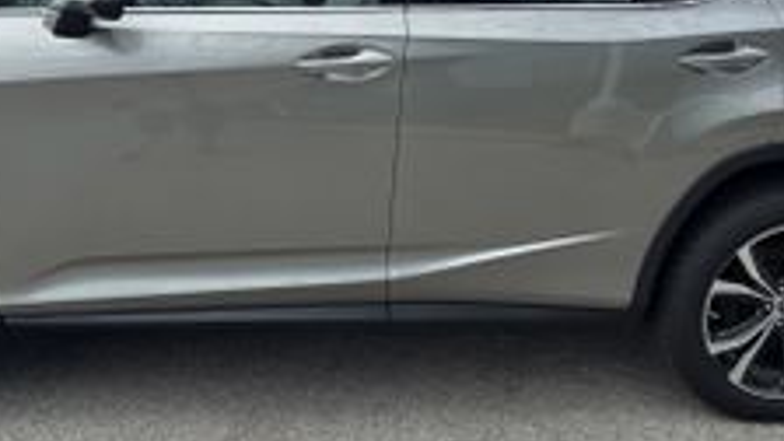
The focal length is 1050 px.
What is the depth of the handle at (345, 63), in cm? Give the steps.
Opposite edges: (296, 63), (395, 63)
Actual size ≈ 26.5 cm
Size in pixels = 395 − 296 = 99 px
Distance from the camera = focal length × actual size / size in pixels = 1050 × 26.5 / 99 = 281.1 cm
